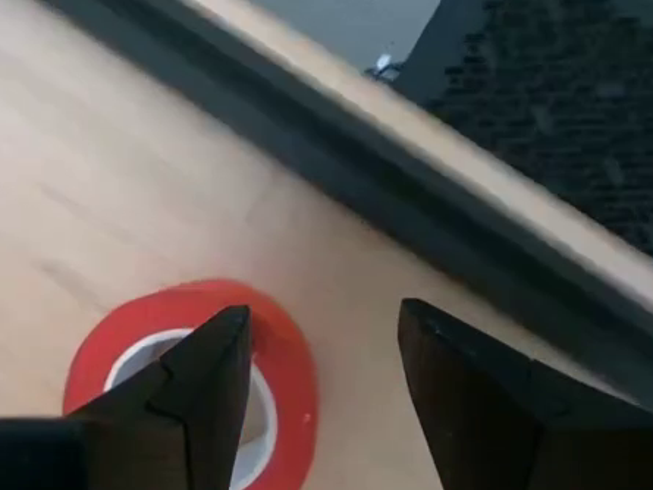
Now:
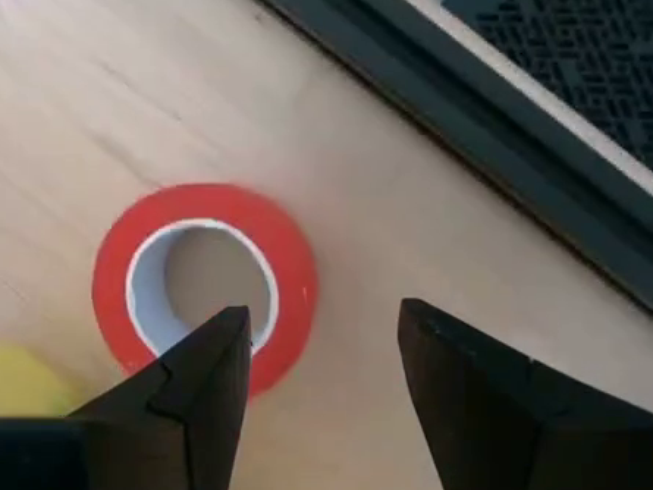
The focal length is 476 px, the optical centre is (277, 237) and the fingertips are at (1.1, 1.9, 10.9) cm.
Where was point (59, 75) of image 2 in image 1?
[1, 202]
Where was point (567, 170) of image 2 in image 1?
[533, 267]
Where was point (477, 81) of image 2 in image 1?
[428, 181]
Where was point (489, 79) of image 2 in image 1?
[440, 181]
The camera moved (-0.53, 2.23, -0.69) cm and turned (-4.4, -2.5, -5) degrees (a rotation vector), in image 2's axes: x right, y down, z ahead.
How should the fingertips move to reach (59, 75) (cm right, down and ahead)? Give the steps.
Match in image 1: (1, 202)
Lens distortion: small
Corrected for the turn = (1, 202) rotated by (4.4, 2.5, 5) degrees = (31, 143)
Disparity in y = 143 - 75 = 68 px
Pixels from centre = 143 - 237 = -94 px
Depth = (focal length × move down - pixels from centre × move ahead) / disparity = (476 × 2.23 - (-94) × (-0.69)) / 68 = (1061.48 - 64.86) / 68 = 996.62 / 68 = 14.7 cm
Right of the camera = (x - centre x) × depth / focal length = (59 - 277) × 14.7 / 476 = -6.7 cm
Down from the camera = (y - centre y) × depth / focal length = (75 - 237) × 14.7 / 476 = -5.0 cm
Offset = (right, down, depth) - fingertips = (-6.7, -5.0, 14.7) - (1.1, 1.9, 10.9) = (-7.8, -6.9, 3.8) cm
Between the fingers? no
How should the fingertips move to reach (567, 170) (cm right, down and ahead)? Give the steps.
Match in image 1: (533, 267)
Lens distortion: small
Corrected for the turn = (533, 267) rotated by (4.4, 2.5, 5) degrees = (557, 254)
Disparity in y = 254 - 170 = 84 px
Pixels from centre = 254 - 237 = 17 px
Depth = (focal length × move down - pixels from centre × move ahead) / disparity = (476 × 2.23 - 17 × (-0.69)) / 84 = (1061.48 - (-11.73)) / 84 = 1073.21 / 84 = 12.8 cm
Right of the camera = (x - centre x) × depth / focal length = (567 - 277) × 12.8 / 476 = 7.8 cm
Down from the camera = (y - centre y) × depth / focal length = (170 - 237) × 12.8 / 476 = -1.8 cm
Offset = (right, down, depth) - fingertips = (7.8, -1.8, 12.8) - (1.1, 1.9, 10.9) = (6.7, -3.7, 1.9) cm
Between the fingers? no
